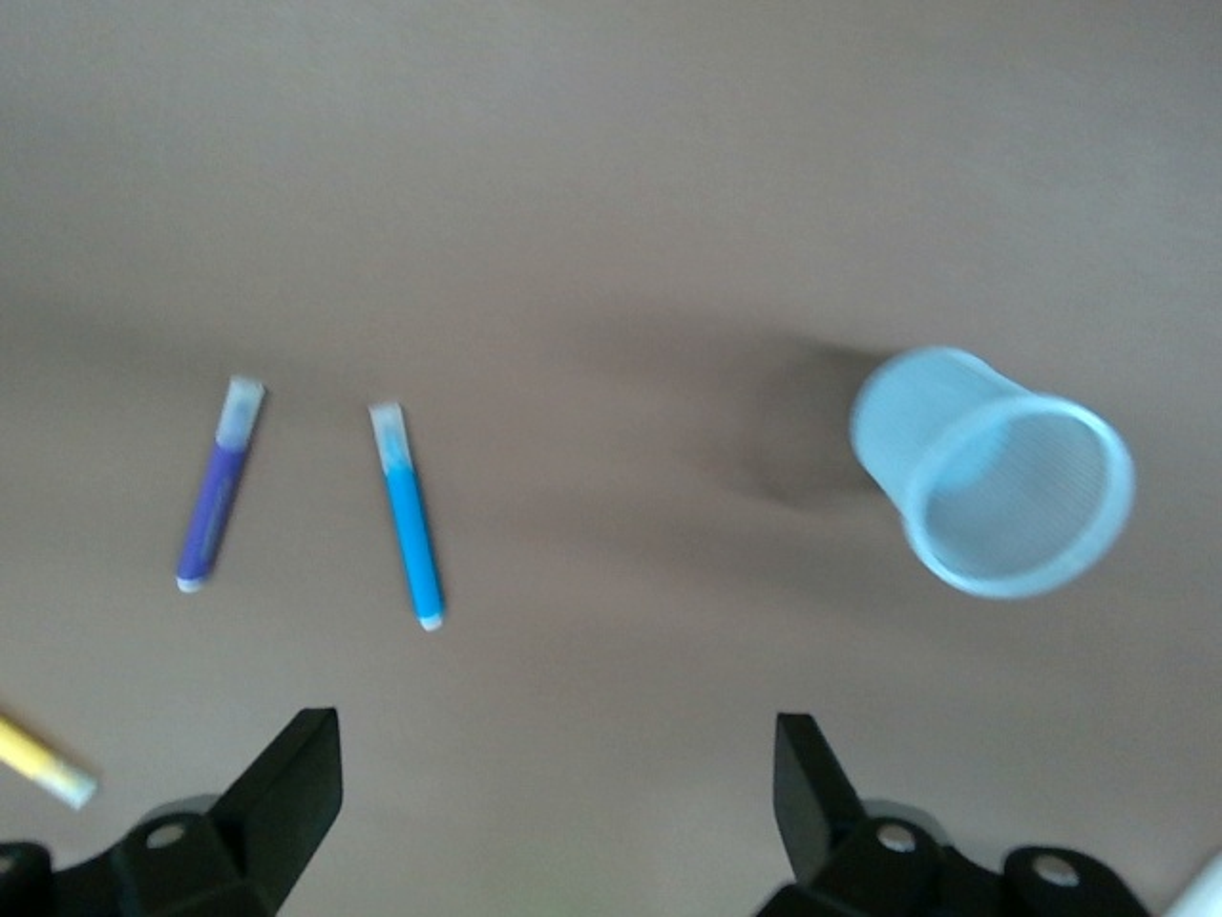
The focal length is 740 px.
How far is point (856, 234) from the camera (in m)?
0.357
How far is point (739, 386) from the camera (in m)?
0.385
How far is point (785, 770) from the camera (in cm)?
14.0
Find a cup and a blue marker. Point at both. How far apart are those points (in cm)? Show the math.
Cup: pixel (1007, 482), depth ≈ 37.5 cm
Blue marker: pixel (388, 415), depth ≈ 38.9 cm
Difference in the image plane ≈ 32.1 cm
Depth difference = 38.9 − 37.5 = 1.4 cm
Straight-line distance = √(difference in the image plane² + depth difference²) = √(32.1² + 1.4²) = 32.1 cm
